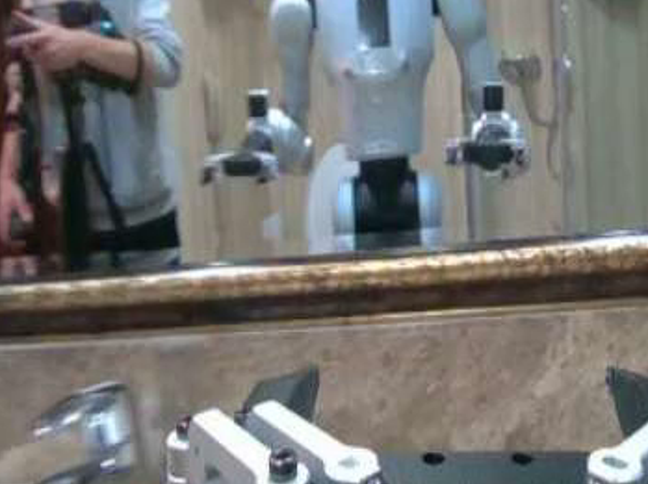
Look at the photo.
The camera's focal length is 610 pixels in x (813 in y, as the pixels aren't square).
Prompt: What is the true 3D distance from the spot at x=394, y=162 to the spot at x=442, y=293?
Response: around 86.5 cm

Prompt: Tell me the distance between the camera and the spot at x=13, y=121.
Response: around 179.4 cm

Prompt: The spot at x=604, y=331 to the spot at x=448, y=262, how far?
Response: around 15.7 cm

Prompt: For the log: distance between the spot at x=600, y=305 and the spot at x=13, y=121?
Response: around 168.4 cm

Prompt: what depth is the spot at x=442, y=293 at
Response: around 58.9 cm

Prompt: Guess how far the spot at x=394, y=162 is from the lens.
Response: around 143.3 cm

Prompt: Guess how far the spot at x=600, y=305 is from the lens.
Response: around 54.6 cm

